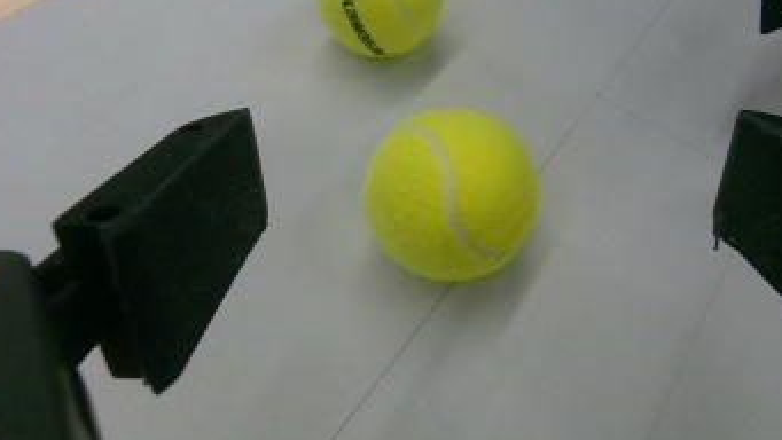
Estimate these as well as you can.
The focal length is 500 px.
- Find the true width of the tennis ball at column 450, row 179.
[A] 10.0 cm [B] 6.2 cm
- [B]
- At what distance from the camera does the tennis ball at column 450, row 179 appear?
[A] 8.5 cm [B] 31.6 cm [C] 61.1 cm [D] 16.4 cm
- [D]
